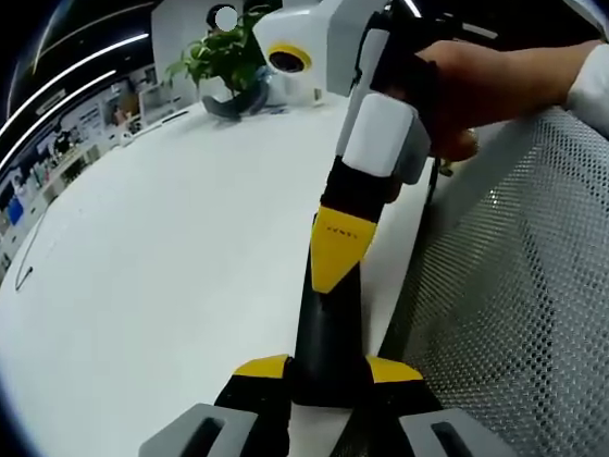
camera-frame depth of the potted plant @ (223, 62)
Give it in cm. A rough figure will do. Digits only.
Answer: 47
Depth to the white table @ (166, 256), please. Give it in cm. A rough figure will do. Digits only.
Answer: 19
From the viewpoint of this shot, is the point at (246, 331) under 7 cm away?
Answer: no
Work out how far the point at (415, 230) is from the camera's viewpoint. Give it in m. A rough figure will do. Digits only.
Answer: 0.18
